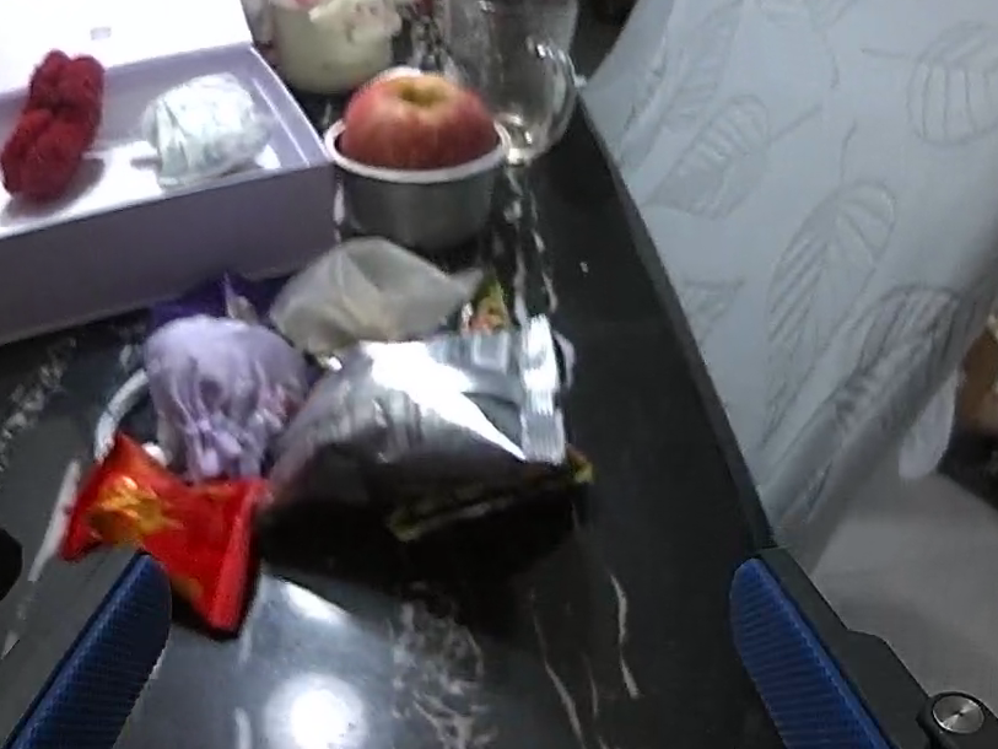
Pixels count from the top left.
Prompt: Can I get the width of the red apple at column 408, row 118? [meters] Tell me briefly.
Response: About 0.07 m across.

